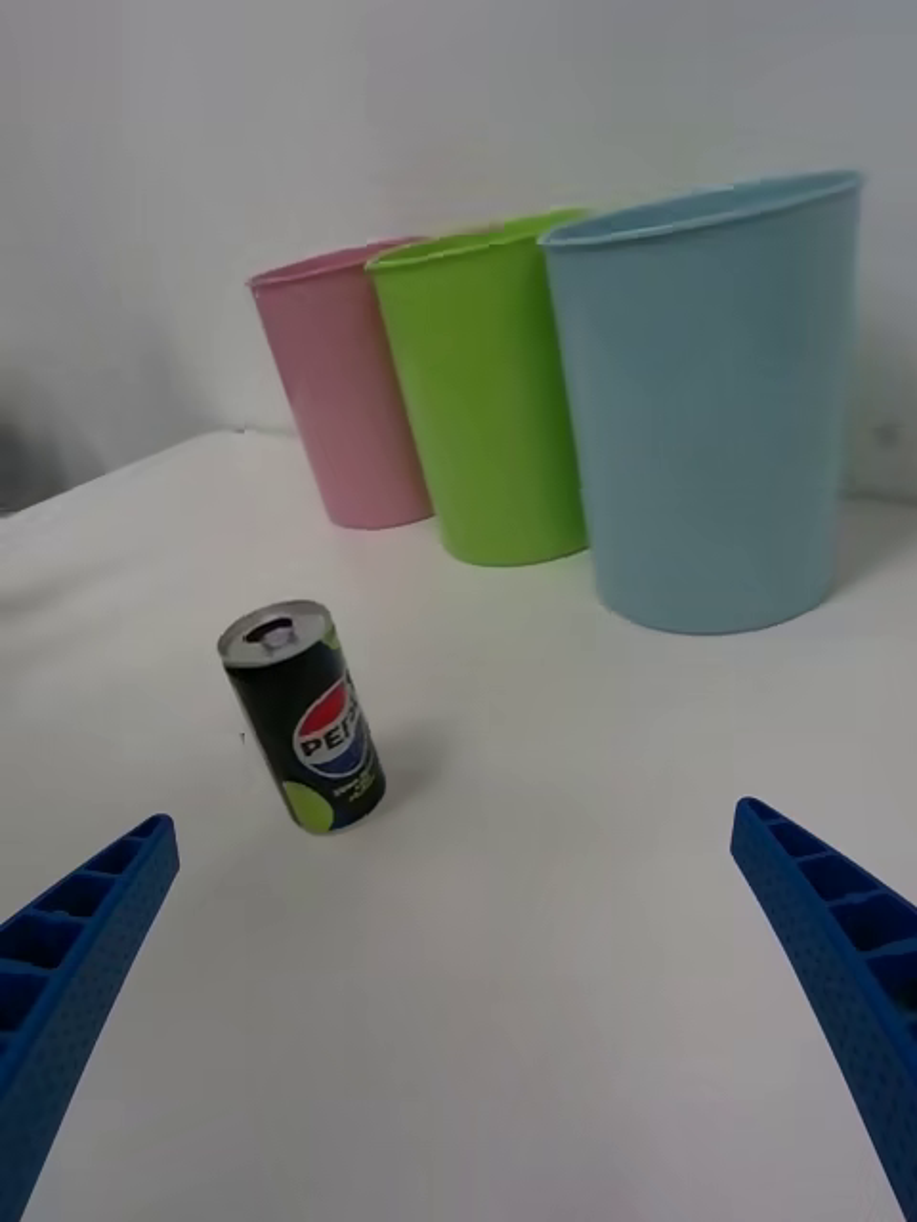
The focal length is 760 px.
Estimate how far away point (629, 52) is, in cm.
50.5
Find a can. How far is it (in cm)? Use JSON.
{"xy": [295, 680], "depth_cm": 32.1}
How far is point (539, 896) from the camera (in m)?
0.308
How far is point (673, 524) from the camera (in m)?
0.410
